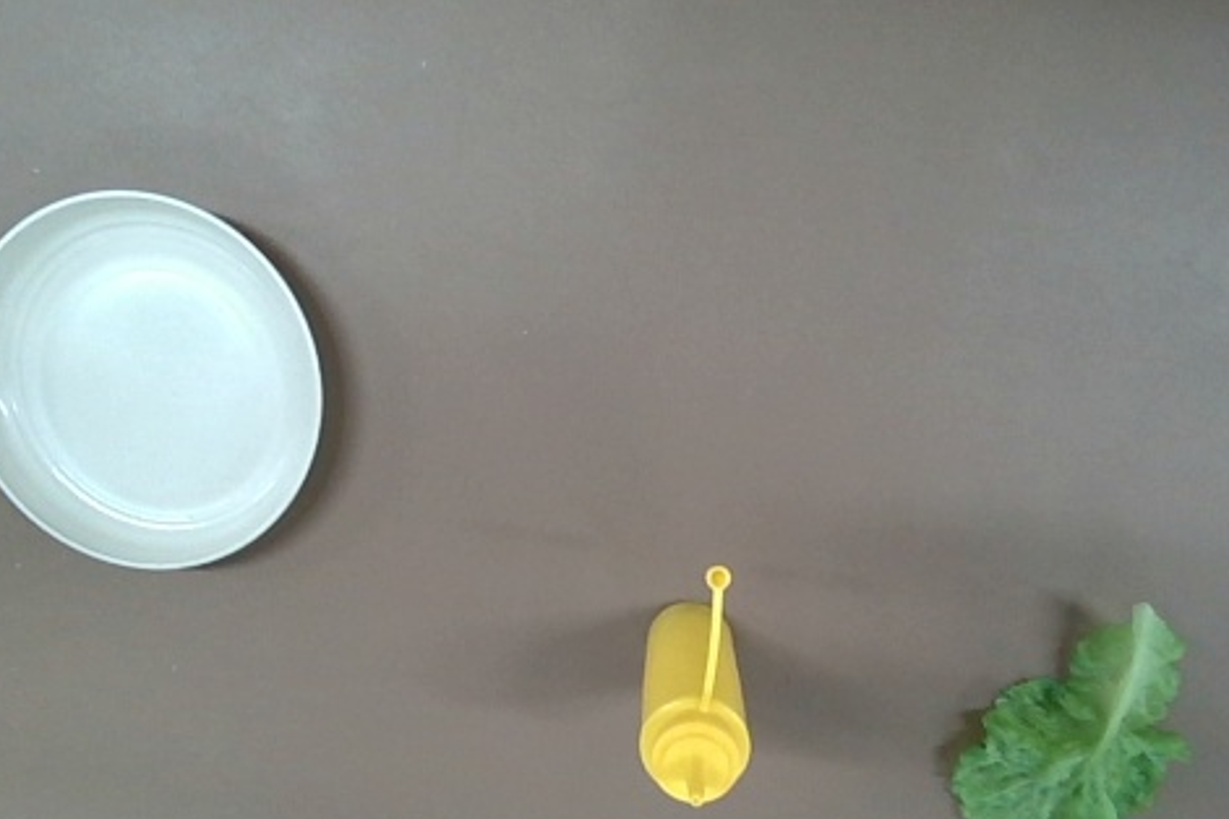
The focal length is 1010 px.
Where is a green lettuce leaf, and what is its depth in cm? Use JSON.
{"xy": [1073, 755], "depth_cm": 54.9}
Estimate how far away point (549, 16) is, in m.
0.50
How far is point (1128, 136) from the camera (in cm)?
49.6
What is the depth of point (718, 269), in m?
0.52
